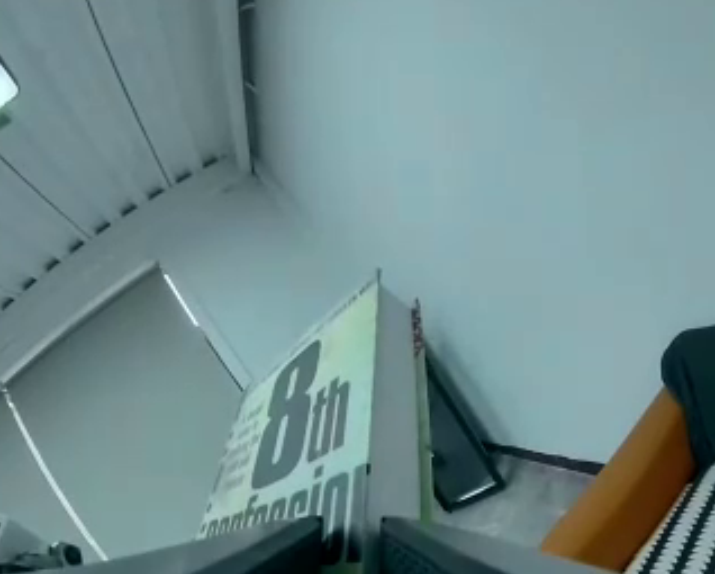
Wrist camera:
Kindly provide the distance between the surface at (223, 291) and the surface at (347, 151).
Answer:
roughly 1.43 meters
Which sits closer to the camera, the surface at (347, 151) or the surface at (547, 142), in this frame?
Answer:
the surface at (547, 142)
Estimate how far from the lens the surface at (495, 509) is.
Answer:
roughly 1.33 meters
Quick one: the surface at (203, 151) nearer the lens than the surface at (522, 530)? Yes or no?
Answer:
no
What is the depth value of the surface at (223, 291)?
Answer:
roughly 2.42 meters
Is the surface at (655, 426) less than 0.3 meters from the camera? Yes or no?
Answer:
no
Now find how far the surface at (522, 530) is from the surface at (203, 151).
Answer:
roughly 3.21 meters
